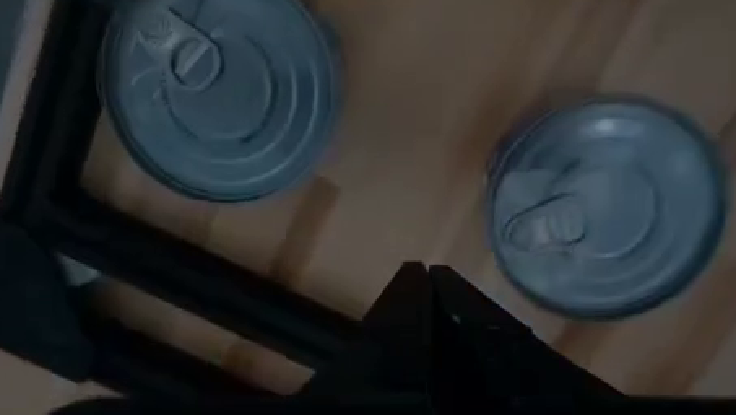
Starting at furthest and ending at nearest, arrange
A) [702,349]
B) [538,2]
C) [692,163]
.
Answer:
1. [702,349]
2. [538,2]
3. [692,163]

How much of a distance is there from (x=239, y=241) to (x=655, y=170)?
173 millimetres

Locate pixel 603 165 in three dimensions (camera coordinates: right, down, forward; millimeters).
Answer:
(84, -15, 183)

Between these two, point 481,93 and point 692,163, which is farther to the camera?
point 481,93

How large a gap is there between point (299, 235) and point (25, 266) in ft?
0.38

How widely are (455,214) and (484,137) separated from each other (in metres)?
0.04

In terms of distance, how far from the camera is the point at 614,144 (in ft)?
0.59

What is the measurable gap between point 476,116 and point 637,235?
0.250 ft

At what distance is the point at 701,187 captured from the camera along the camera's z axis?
0.18m

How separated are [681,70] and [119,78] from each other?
0.693 feet

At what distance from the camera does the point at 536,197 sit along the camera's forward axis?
19.0 cm

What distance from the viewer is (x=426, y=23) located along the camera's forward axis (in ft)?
0.67

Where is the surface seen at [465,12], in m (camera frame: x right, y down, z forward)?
(0.038, -0.076, 0.202)

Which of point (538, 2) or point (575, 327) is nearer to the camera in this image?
point (538, 2)

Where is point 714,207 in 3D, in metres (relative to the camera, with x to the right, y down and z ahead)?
(0.122, 0.000, 0.179)

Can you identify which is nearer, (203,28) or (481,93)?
(203,28)

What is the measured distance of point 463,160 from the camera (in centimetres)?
21.8

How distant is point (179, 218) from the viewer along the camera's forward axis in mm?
241

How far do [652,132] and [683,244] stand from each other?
0.141 feet

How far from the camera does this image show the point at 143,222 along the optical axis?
0.798 ft

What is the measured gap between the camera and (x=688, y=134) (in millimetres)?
176

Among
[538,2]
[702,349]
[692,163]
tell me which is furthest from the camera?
[702,349]

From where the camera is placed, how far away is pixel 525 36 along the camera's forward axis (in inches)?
7.93
